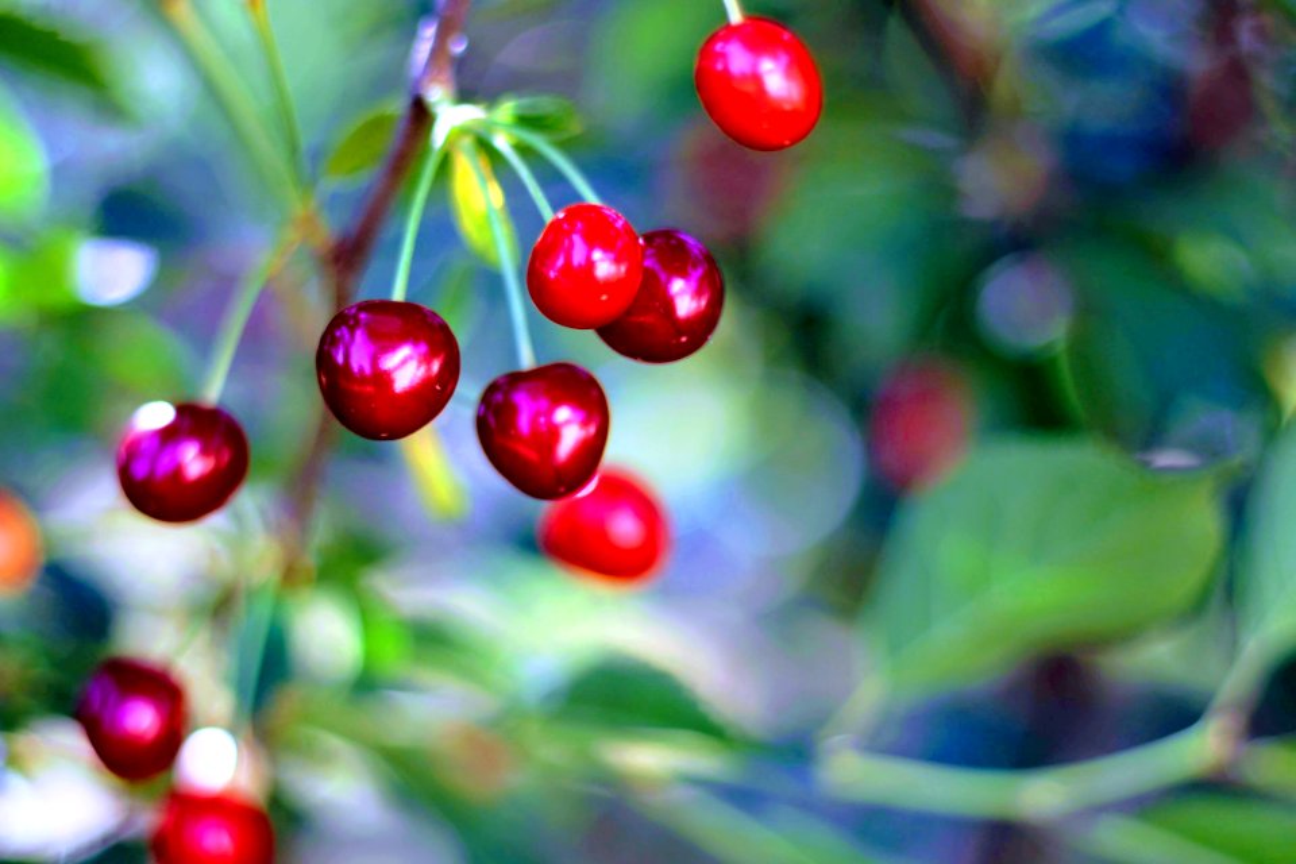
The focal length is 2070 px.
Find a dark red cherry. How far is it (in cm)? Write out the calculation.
Pixel: (386, 367)
Edge pixels: (320, 389), (458, 343)
Size in pixels = sqrt((458 - 320)**2 + (389 - 343)**2) = 145 px
Actual size ~ 1.6 cm
Distance from the camera = focal length * actual size / size in pixels = 2070 * 1.6 / 145 = 22.8 cm
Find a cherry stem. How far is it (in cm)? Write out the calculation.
Pixel: (508, 270)
Edge pixels: (475, 159), (529, 367)
Size in pixels = sqrt((529 - 475)**2 + (367 - 159)**2) = 215 px
Actual size ~ 2.5 cm
Distance from the camera = focal length * actual size / size in pixels = 2070 * 2.5 / 215 = 24.1 cm
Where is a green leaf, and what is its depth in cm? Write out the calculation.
Pixel: (1037, 560)
Edge pixels: (870, 617), (1215, 504)
Size in pixels = sqrt((1215 - 870)**2 + (617 - 504)**2) = 363 px
Actual size ~ 5.6 cm
Distance from the camera = focal length * actual size / size in pixels = 2070 * 5.6 / 363 = 31.9 cm
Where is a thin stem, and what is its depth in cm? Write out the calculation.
Pixel: (1022, 783)
Edge pixels: (833, 791), (1217, 764)
Size in pixels = sqrt((1217 - 833)**2 + (791 - 764)**2) = 385 px
Actual size ~ 6.1 cm
Distance from the camera = focal length * actual size / size in pixels = 2070 * 6.1 / 385 = 32.8 cm
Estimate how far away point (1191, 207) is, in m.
0.356
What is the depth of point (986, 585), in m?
0.321
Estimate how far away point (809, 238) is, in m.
0.389
